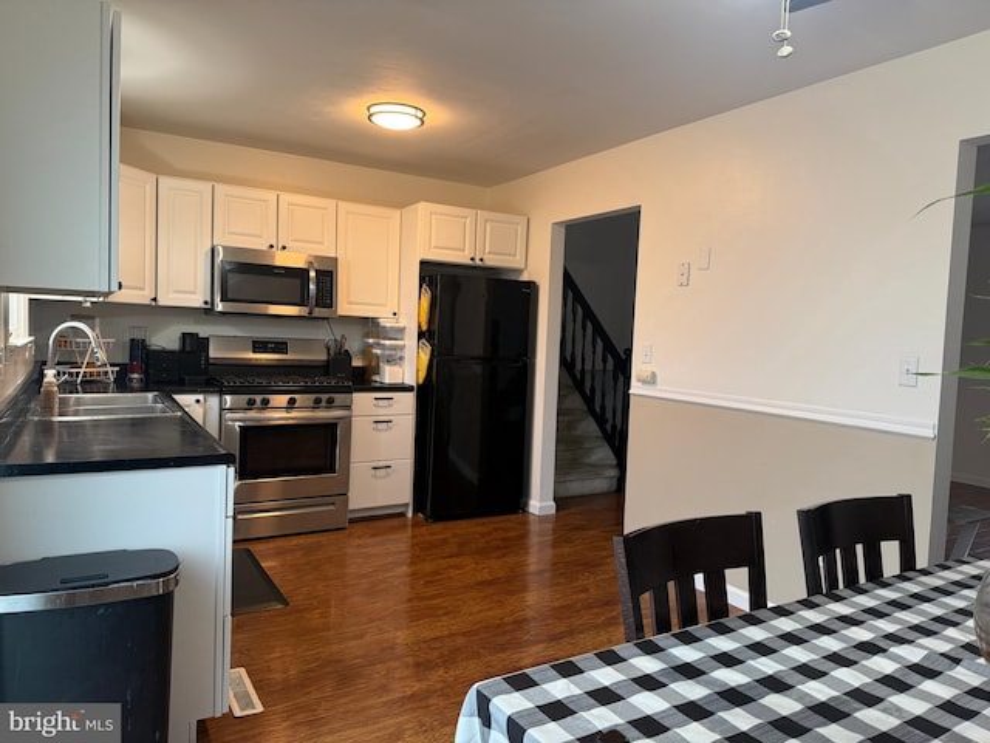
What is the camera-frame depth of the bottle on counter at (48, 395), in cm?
269.9
